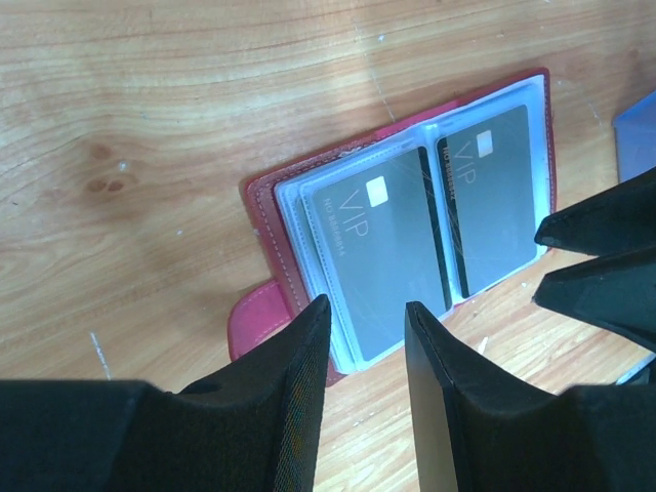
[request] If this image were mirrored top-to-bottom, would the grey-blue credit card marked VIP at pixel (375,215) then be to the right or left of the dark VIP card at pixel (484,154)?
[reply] left
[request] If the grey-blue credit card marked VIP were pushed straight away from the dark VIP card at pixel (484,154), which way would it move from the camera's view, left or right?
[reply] left
